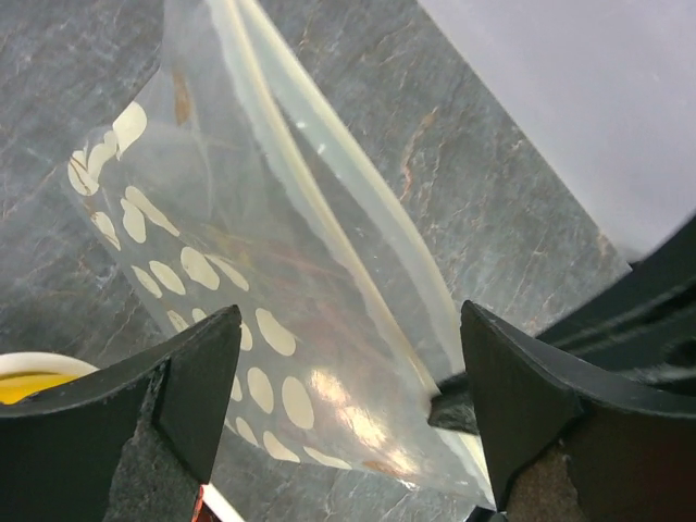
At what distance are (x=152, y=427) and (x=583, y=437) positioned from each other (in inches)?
3.09

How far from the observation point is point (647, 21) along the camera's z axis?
419 mm

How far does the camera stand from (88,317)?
1.137 feet

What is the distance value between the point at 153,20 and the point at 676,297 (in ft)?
1.558

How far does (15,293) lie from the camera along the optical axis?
0.333 meters

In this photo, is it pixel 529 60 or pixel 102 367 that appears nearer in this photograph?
pixel 102 367

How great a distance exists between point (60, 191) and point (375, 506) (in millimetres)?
395

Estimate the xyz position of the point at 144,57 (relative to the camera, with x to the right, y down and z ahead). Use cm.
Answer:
(-19.9, -19.5, 40.1)

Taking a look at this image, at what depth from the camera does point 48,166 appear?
0.357 metres

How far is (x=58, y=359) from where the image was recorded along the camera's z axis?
262mm

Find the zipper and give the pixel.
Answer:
[332,223]

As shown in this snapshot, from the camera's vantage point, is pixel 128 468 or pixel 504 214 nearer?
pixel 128 468

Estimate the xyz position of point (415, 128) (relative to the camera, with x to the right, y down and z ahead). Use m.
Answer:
(0.071, -0.154, 0.491)

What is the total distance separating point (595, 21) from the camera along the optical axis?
0.448 metres

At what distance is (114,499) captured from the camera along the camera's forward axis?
2.87 inches

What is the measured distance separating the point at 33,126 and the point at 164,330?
0.674 feet

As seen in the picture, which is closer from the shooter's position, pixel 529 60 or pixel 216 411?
pixel 216 411

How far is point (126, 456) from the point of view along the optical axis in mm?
75
